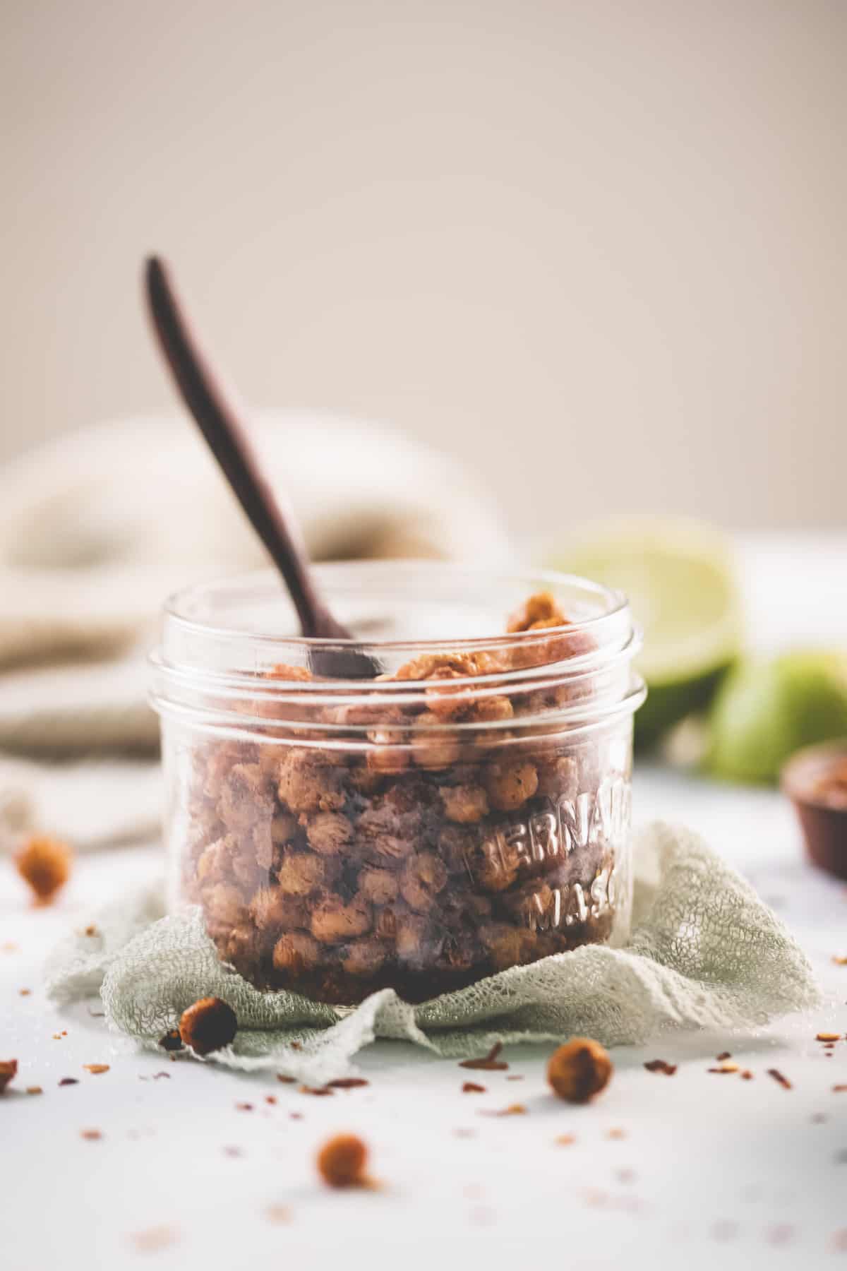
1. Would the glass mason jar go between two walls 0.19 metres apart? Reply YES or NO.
YES
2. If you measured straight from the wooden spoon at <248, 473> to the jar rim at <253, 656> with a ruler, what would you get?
0.036 metres
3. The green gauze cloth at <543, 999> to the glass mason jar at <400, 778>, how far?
0.044 metres
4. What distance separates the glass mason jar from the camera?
0.337 metres
